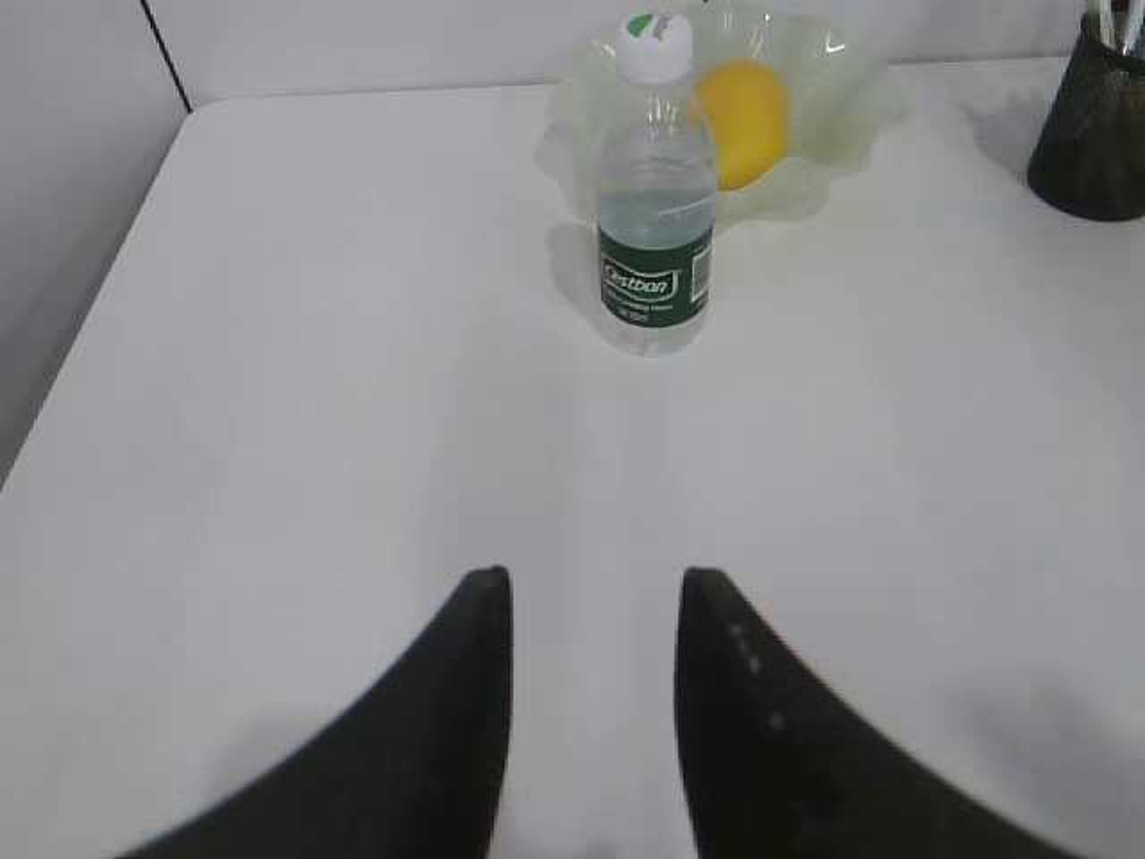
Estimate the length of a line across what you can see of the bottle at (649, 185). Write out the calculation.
Physical span: about 5.5 cm
Endpoints: (598, 185), (716, 185)
Apparent span = 716 - 598 = 118 px
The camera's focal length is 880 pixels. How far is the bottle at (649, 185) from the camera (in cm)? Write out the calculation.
Depth = focal length * physical span / apparent span = 880 * 5.5 / 118 = 41.0 cm
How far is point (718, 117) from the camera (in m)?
0.53
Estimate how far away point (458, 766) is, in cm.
8.0
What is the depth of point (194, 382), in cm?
48.0
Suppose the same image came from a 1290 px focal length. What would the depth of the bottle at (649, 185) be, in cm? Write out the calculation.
Depth = focal length * physical span / apparent span = 1290 * 5.5 / 118 = 60.1 cm
